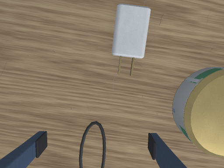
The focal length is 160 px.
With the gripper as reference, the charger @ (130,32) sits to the right.
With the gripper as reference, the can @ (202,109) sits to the right.
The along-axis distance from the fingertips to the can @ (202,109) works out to 2cm.
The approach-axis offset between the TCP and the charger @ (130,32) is 4cm.
